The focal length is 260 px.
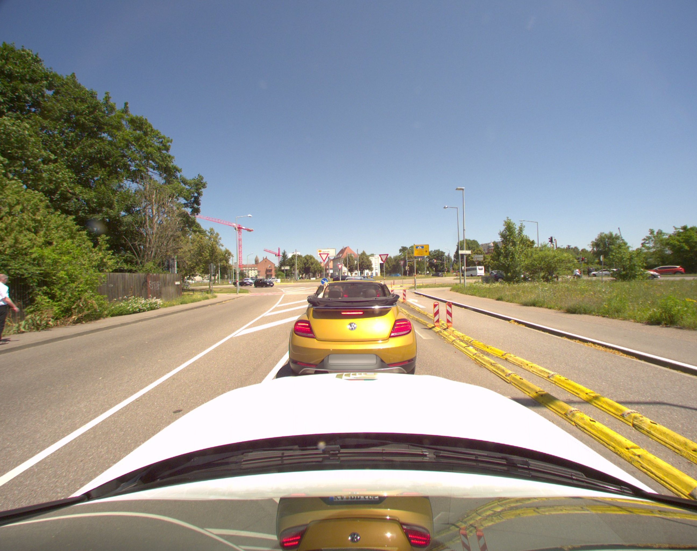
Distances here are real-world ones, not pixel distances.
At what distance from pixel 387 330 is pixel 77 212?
20798 mm

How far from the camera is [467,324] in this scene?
25.9 ft

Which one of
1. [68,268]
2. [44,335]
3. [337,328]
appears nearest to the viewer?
[337,328]

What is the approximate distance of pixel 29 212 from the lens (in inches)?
442

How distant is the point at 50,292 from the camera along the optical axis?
9.83 m

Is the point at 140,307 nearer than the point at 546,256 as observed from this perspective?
Yes

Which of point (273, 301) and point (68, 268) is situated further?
point (273, 301)

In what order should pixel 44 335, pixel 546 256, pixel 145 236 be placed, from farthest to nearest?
pixel 546 256
pixel 145 236
pixel 44 335

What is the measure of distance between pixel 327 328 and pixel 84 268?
13127 mm

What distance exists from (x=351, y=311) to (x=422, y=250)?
76.1 ft

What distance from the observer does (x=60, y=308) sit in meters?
9.58

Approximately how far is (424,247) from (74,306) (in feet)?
78.3

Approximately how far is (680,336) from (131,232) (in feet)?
83.8

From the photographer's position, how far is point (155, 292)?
1578 cm

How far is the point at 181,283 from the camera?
18.8 metres

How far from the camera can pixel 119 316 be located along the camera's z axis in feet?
39.2

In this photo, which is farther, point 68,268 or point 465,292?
point 465,292

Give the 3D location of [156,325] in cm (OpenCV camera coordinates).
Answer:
(-721, 187, 953)

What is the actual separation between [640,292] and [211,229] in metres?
42.0

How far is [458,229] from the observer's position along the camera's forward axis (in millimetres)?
32598

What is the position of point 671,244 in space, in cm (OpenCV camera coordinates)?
(5246, -474, 4305)

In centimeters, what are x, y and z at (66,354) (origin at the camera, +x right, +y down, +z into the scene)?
(-658, 181, 597)

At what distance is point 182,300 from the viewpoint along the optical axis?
682 inches
